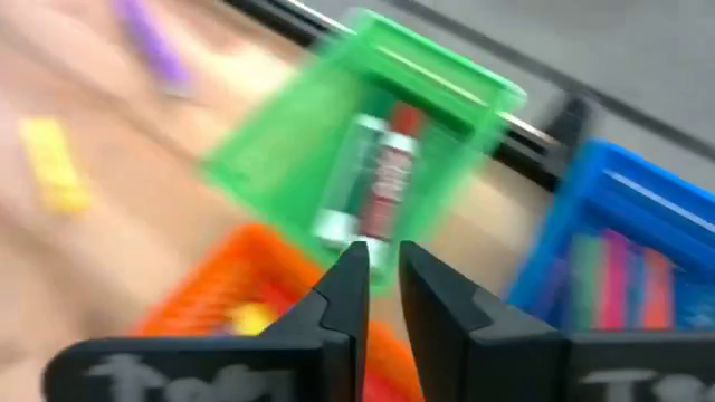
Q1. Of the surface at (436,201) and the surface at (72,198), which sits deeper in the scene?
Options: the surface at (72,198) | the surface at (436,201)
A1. the surface at (72,198)

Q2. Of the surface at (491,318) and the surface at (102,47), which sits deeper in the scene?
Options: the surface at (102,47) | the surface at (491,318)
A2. the surface at (102,47)

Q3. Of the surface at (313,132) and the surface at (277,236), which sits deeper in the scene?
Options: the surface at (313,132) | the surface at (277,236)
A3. the surface at (313,132)

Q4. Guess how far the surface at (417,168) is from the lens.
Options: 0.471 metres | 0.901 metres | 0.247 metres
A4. 0.247 metres

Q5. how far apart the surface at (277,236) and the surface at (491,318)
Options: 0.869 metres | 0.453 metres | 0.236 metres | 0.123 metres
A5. 0.123 metres

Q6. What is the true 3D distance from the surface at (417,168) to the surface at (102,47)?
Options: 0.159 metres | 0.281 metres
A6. 0.281 metres

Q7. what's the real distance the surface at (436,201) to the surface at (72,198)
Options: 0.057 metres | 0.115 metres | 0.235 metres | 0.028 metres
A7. 0.235 metres

